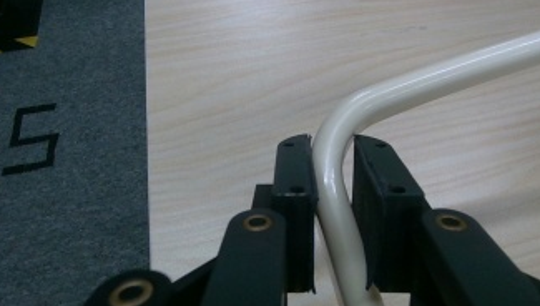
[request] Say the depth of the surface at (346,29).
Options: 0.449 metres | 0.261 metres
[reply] 0.261 metres
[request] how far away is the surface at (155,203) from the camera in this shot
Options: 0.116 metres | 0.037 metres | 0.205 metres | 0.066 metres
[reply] 0.205 metres
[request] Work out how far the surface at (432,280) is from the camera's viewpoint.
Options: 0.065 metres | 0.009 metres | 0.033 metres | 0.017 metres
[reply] 0.065 metres
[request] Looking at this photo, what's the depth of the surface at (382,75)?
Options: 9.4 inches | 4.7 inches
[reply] 9.4 inches
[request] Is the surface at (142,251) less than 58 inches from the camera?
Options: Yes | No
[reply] Yes
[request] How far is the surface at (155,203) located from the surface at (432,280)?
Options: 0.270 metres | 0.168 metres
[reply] 0.168 metres
